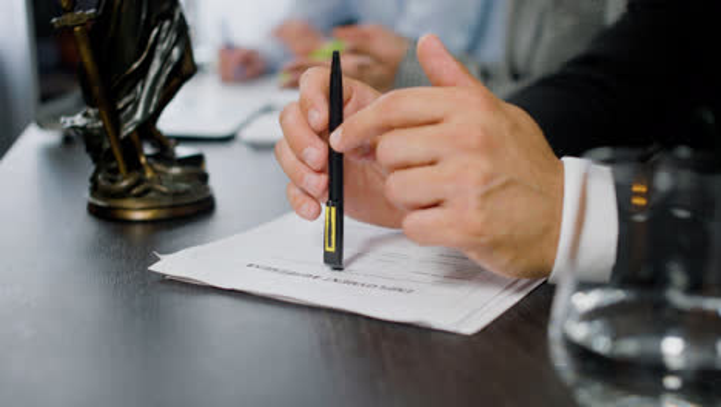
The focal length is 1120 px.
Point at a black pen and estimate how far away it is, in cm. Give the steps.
Pixel: (335, 174)
Opposite edges: (333, 269), (336, 51)
Size in the image = sqrt((336 - 333)**2 + (269 - 51)**2) = 218 px
Actual size ~ 14.2 cm
Depth = focal length * actual size / size in the image = 1120 * 14.2 / 218 = 73.0 cm
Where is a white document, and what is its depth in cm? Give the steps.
Pixel: (364, 273)
Opposite edges: (154, 264), (524, 295)
Size in the image = sqrt((524 - 154)**2 + (295 - 264)**2) = 371 px
Actual size ~ 23.6 cm
Depth = focal length * actual size / size in the image = 1120 * 23.6 / 371 = 71.2 cm
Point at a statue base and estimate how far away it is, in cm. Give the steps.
Pixel: (148, 211)
Opposite edges: (88, 210), (213, 207)
Size in the image = sqrt((213 - 88)**2 + (210 - 207)**2) = 125 px
Actual size ~ 9.5 cm
Depth = focal length * actual size / size in the image = 1120 * 9.5 / 125 = 85.1 cm
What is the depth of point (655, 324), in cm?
49.4
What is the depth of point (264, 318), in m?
0.654
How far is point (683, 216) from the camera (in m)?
0.492
